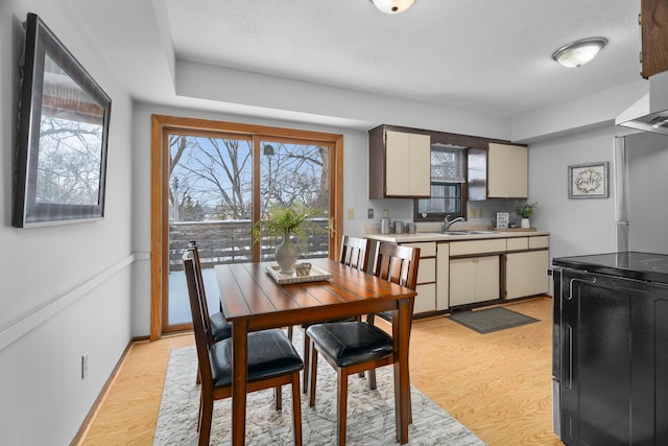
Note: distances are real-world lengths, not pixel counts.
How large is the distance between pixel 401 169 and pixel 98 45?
2789 mm

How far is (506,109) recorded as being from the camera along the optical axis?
13.2 ft

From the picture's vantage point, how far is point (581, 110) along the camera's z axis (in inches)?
140

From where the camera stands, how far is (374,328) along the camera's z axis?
1.86m

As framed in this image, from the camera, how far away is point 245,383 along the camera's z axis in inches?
52.5

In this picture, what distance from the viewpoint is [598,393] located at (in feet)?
4.69

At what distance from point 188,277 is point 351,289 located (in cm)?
79

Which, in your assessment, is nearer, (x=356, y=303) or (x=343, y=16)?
(x=356, y=303)

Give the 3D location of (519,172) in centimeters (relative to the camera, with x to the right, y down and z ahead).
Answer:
(255, -69, 443)

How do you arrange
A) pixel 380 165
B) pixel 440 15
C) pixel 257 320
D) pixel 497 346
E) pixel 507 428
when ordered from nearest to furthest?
pixel 257 320
pixel 507 428
pixel 440 15
pixel 497 346
pixel 380 165

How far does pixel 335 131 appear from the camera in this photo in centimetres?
362

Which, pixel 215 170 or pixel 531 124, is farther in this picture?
pixel 531 124

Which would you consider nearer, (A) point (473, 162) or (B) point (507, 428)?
(B) point (507, 428)

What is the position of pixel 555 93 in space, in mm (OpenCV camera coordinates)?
(2416, -1410, 3500)

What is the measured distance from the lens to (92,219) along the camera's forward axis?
180 centimetres

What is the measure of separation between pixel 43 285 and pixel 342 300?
50.1 inches

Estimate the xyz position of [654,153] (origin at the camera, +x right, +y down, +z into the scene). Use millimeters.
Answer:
(1848, -403, 1851)

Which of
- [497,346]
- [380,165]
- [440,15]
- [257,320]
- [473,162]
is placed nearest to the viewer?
[257,320]

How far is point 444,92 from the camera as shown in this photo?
11.4ft

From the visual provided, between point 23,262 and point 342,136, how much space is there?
9.80 feet

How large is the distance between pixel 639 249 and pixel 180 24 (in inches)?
129

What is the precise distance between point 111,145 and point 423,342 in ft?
9.63

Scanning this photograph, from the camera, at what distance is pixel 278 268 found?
2.19m
